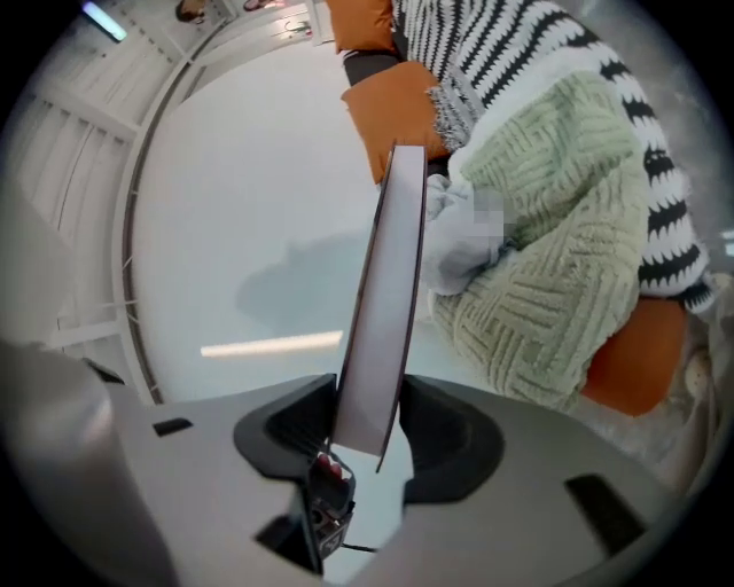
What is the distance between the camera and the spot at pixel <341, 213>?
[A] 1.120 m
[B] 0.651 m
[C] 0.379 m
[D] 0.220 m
[B]

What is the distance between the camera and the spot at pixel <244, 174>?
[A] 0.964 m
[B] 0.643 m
[B]

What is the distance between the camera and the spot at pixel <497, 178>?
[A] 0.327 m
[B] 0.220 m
[B]

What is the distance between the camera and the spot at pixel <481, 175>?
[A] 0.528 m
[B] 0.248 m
[B]

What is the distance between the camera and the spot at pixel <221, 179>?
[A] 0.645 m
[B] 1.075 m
[A]

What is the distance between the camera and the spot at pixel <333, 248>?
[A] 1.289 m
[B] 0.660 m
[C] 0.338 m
[B]

